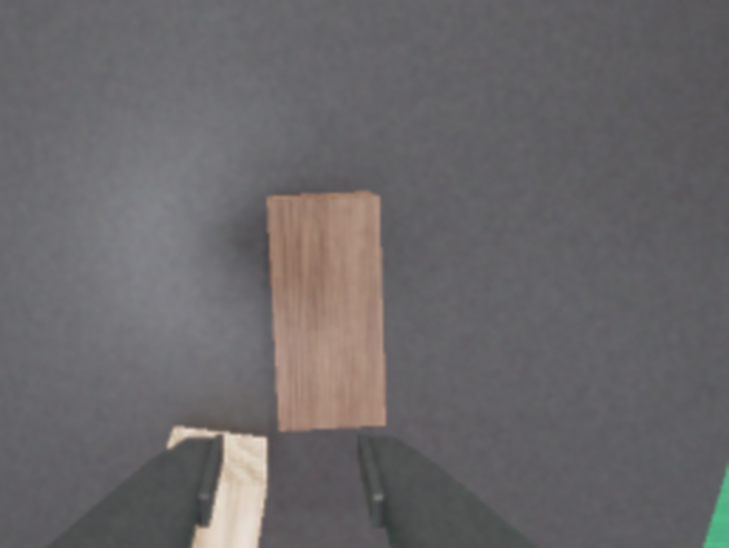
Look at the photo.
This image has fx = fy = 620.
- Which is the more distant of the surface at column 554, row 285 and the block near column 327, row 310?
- The surface at column 554, row 285
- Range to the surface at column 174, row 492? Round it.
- ~0.11 m
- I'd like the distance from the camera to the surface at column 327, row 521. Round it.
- ~0.26 m
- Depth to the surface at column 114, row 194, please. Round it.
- ~0.22 m
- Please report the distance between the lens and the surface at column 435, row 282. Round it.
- ~0.25 m
